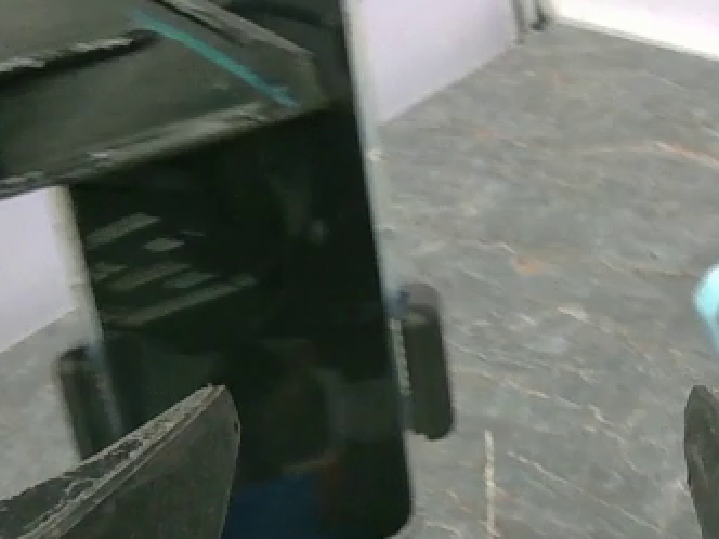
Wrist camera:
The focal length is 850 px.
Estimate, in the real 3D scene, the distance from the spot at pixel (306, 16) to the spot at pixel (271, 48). 12 mm
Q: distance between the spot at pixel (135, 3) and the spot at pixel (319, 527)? 128 mm
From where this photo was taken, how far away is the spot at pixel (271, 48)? 185 mm
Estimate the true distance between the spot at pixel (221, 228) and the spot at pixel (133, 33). 45 mm
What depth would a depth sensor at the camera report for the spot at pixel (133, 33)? 183 mm
